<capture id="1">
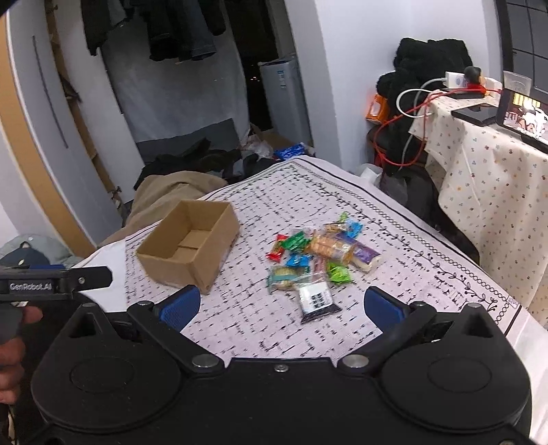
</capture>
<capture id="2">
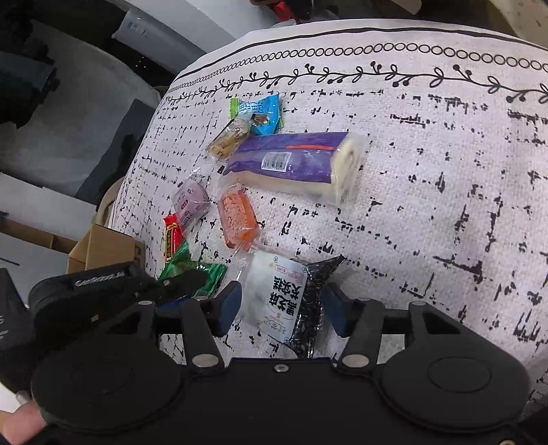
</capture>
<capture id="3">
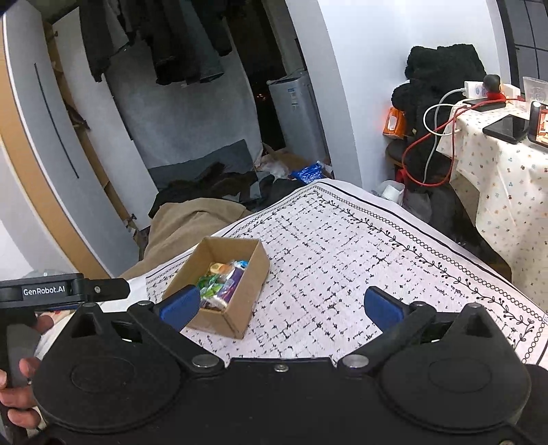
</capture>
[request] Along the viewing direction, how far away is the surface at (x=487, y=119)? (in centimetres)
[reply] 36.2cm
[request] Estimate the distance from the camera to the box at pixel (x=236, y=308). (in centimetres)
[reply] 43.1cm
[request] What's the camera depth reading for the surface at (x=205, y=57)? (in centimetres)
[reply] 110.6cm
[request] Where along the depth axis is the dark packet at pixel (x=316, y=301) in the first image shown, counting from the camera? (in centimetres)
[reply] 39.9cm
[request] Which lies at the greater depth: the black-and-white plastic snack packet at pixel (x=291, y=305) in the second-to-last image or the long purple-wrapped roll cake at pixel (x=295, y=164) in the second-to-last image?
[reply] The long purple-wrapped roll cake
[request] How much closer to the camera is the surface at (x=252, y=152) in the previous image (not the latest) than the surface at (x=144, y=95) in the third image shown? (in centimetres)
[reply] 139.6cm
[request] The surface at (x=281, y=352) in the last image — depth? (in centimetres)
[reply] 40.4cm
